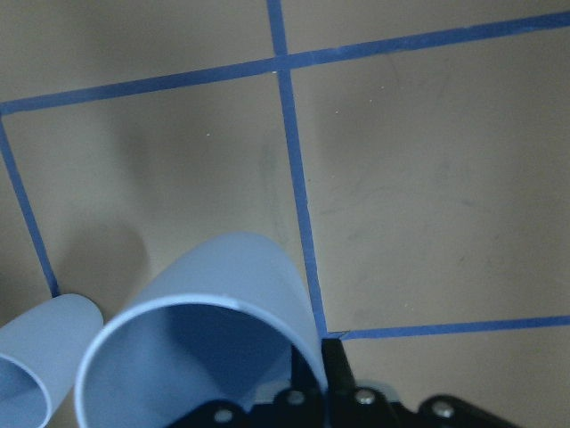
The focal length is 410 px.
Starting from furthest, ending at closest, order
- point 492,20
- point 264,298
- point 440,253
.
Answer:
point 440,253 > point 492,20 > point 264,298

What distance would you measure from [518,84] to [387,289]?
0.185 metres

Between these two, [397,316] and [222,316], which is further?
[397,316]

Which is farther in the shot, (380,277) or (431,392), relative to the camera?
(431,392)

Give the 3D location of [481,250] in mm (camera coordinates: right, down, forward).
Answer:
(157, 29, 335)

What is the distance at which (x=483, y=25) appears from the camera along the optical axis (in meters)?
0.283

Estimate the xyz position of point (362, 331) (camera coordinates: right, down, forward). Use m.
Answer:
(0.068, 0.105, 0.371)

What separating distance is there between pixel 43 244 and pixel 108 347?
0.871 ft

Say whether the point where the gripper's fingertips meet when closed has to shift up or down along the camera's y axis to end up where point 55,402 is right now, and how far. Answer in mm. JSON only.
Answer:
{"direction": "down", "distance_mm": 80}

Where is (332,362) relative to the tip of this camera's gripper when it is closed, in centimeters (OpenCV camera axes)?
(0.3, -0.9, -2.4)

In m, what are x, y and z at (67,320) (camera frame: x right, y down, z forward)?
(-0.185, 0.090, 0.348)

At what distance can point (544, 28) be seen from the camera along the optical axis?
280 mm

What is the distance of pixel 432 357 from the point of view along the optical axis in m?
0.372

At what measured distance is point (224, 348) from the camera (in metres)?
0.214

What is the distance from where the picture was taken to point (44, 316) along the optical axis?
34.0 centimetres

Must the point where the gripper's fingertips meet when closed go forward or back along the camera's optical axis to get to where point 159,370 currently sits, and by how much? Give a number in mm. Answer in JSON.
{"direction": "forward", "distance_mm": 25}

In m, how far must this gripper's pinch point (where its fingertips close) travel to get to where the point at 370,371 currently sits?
0.249

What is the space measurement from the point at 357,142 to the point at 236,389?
0.200 meters

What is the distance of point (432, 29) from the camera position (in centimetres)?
28.7

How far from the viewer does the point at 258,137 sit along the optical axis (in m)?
0.323

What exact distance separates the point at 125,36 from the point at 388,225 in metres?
0.249

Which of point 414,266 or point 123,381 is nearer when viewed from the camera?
point 123,381

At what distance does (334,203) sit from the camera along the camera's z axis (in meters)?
0.334

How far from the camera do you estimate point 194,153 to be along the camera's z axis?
0.332 metres

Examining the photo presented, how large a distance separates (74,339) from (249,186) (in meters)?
0.191

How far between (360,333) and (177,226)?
0.187m

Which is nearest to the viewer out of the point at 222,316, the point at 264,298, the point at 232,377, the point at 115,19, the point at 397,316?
the point at 264,298
